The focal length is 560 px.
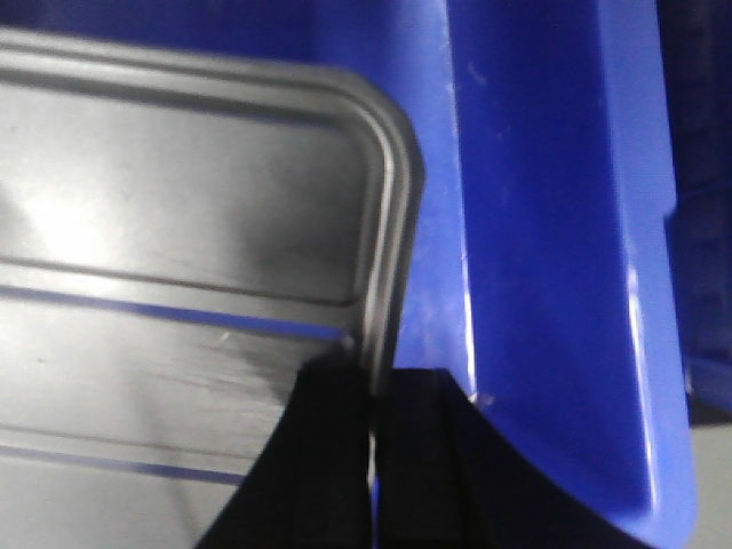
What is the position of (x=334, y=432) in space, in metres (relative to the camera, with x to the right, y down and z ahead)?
(-0.005, 0.028, 0.088)

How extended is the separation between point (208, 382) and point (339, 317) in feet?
0.10

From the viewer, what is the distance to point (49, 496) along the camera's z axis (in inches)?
4.82

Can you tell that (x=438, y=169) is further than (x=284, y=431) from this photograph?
Yes

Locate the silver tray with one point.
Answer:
[173,206]

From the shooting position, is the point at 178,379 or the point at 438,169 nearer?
the point at 178,379

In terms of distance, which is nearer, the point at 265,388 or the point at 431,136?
the point at 265,388

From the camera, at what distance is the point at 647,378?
0.18m

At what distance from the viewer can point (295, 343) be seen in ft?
0.36

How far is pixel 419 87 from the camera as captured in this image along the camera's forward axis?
322 millimetres

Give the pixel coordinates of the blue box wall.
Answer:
(549, 229)

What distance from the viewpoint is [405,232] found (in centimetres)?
10.1

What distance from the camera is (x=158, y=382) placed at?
0.11 meters

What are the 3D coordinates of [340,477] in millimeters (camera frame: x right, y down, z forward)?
(-3, 30, 78)

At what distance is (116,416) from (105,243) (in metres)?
0.04

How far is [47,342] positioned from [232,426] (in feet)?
0.13

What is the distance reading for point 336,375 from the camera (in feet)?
0.34

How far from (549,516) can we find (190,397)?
0.242 ft

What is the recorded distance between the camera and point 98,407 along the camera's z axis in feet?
0.38
